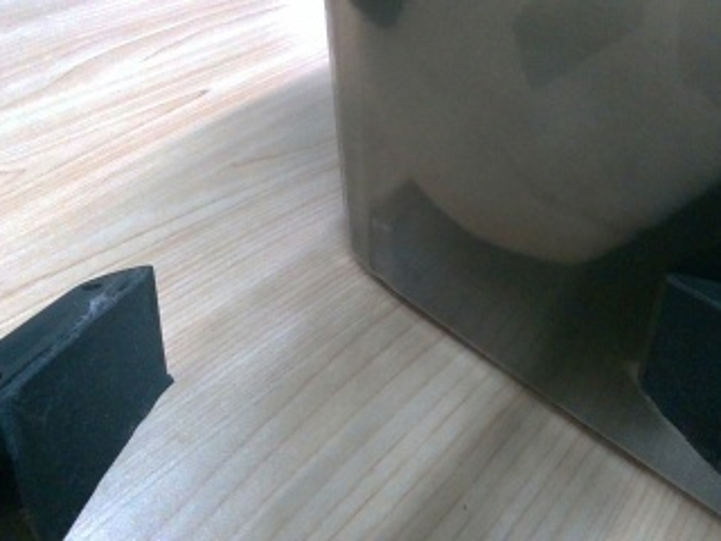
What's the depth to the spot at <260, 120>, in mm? 234 mm or so.
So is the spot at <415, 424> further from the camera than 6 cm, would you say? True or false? true
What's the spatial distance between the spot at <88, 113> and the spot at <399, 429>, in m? I'd say 0.206 m.
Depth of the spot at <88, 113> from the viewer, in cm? Maybe 23.1 cm.
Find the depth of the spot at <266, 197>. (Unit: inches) That's 8.0 in.
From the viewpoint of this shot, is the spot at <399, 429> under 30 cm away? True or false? true
